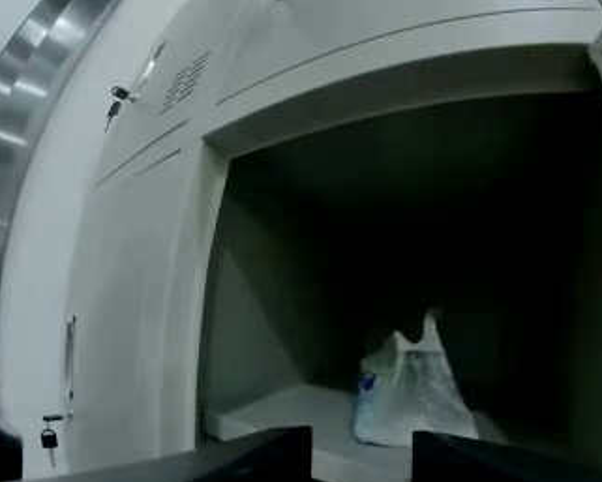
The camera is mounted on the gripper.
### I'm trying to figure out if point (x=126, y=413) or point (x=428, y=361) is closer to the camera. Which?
point (x=428, y=361)

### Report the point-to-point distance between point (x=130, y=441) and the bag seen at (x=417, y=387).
approximately 0.227 meters

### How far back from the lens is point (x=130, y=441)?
approximately 0.183 meters

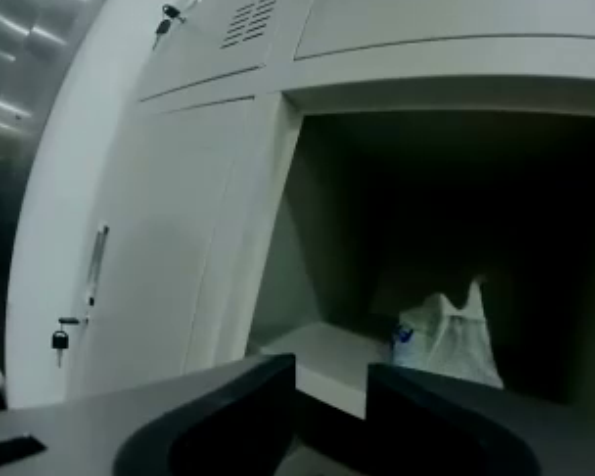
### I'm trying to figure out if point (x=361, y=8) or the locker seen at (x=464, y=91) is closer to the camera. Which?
the locker seen at (x=464, y=91)

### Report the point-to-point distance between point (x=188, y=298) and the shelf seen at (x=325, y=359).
approximately 0.132 meters

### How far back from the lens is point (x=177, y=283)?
approximately 0.250 meters

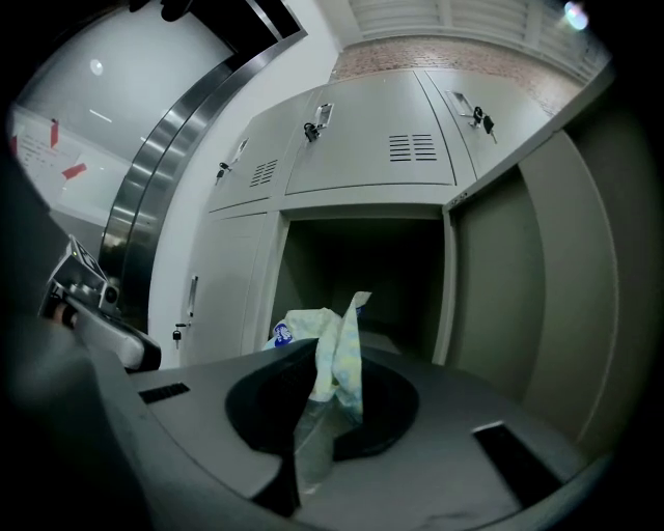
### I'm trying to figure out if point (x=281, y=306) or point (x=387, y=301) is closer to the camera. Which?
point (x=281, y=306)

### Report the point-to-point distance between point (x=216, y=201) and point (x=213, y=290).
approximately 0.256 meters

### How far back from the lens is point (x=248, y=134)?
approximately 0.408 meters

